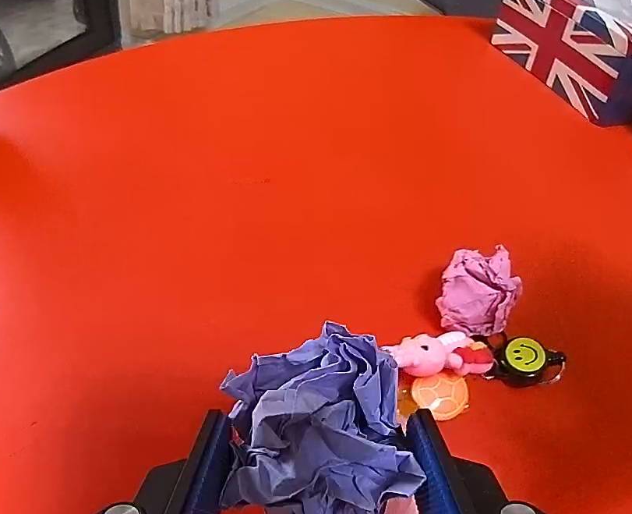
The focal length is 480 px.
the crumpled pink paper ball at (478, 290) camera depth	0.204 m.
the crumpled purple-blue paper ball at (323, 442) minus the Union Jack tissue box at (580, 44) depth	-0.265 m.
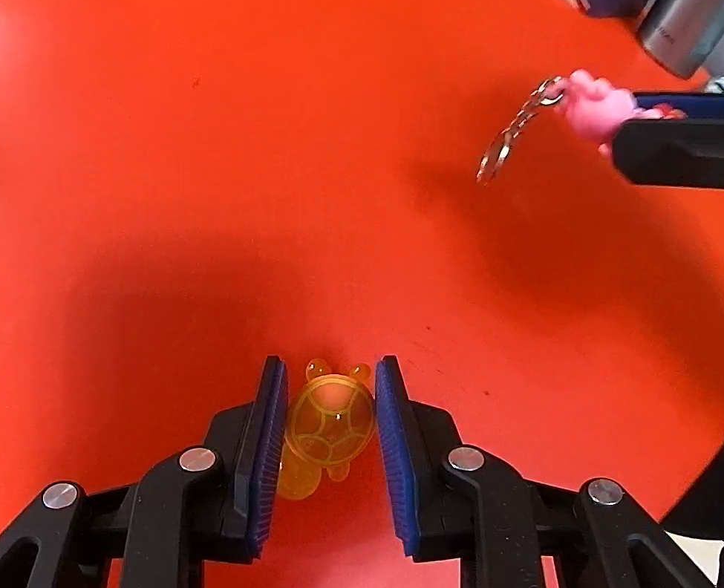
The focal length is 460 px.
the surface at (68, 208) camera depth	0.171 m.
